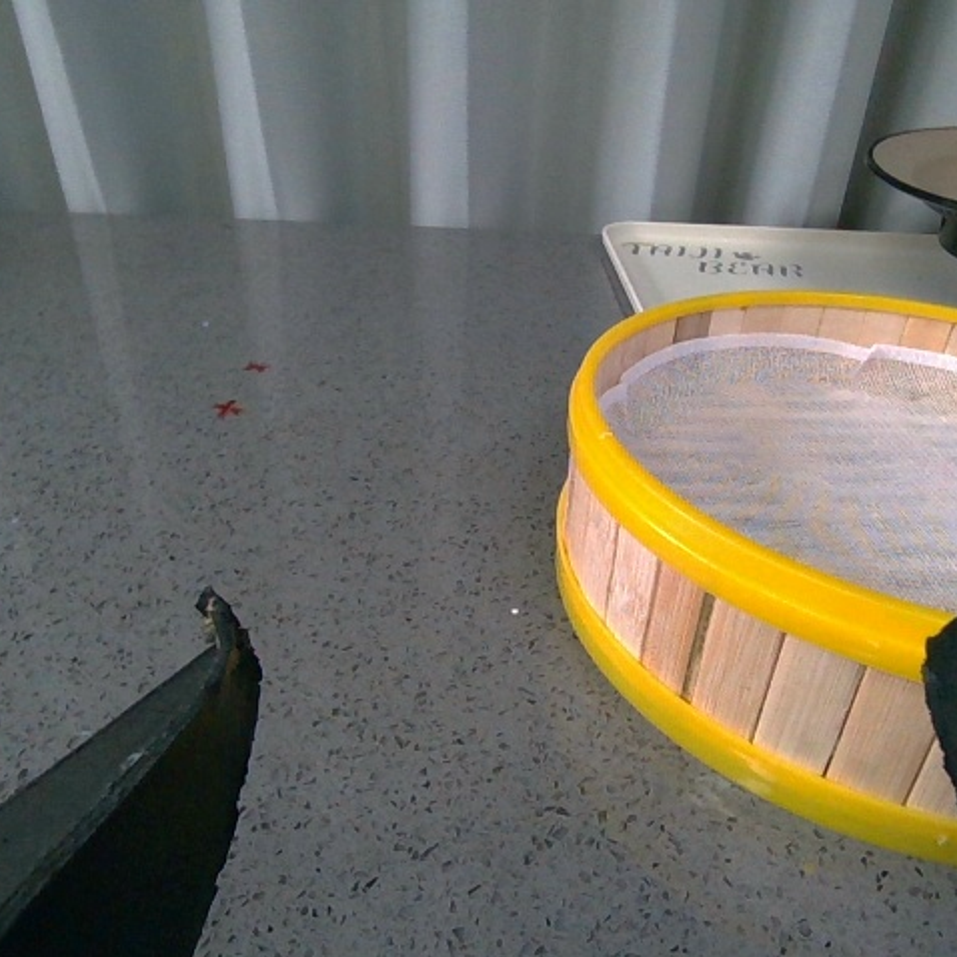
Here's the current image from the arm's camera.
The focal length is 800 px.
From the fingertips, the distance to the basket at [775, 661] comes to 9.7cm.
